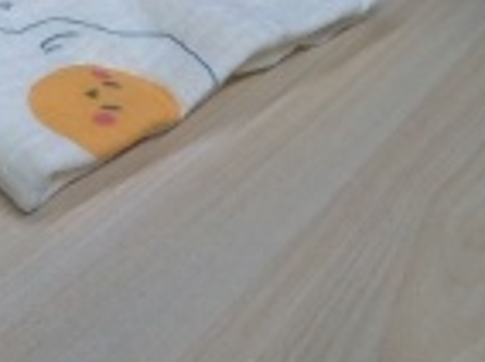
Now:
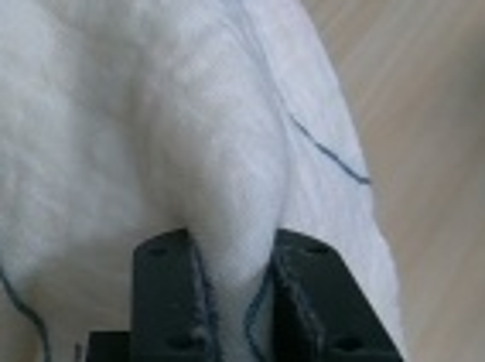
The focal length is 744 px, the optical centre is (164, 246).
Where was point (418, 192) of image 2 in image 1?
out of view
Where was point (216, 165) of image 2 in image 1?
out of view
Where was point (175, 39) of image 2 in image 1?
out of view
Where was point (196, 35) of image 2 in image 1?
out of view
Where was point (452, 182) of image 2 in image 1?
out of view
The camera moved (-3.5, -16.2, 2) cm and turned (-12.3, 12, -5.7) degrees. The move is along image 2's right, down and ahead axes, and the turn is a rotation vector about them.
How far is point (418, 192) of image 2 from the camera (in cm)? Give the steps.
In image 1: out of view, so can't triangulate
Depth: about 25.4 cm
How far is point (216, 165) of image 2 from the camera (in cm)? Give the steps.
In image 1: out of view, so can't triangulate
Depth: about 9.4 cm
